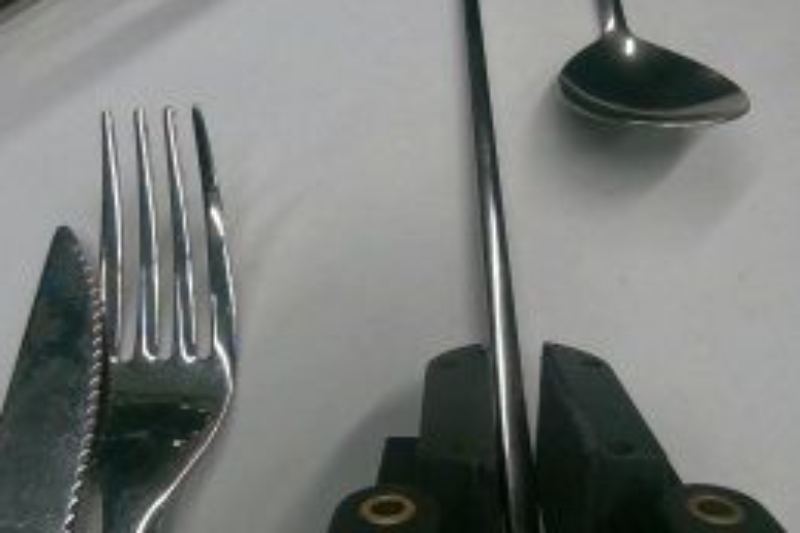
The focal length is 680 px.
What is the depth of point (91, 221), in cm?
13.0
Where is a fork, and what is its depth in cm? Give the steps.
Position in the image: (165, 376)
Opposite edges: (109, 361), (233, 364)
Span in pixels = √((233 - 109)² + (364 - 361)²) = 124 px
Real span ≈ 2.0 cm
Distance = focal length · real span / span in pixels = 680 · 2.0 / 124 = 11.0 cm
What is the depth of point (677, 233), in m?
0.14
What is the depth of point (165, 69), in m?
0.15
